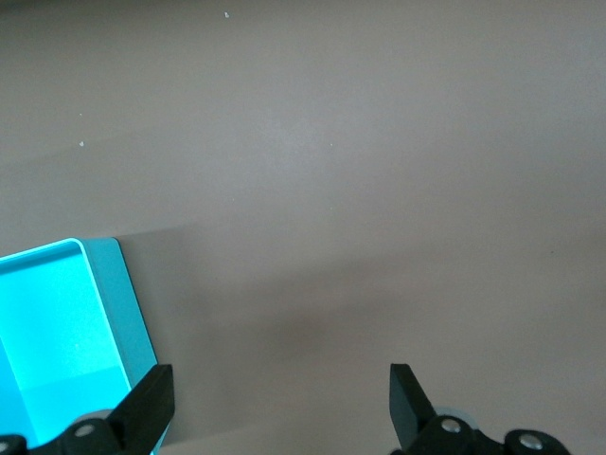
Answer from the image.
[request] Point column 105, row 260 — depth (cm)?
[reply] 50 cm.
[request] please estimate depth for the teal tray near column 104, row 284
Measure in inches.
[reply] 19 in from the camera.
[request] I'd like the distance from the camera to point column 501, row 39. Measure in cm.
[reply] Close to 52 cm.
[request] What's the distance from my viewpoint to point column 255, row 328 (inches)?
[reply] Depth: 22 in.
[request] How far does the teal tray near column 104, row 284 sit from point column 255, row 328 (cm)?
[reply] Straight line: 22 cm.
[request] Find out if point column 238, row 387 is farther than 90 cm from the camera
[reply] No.
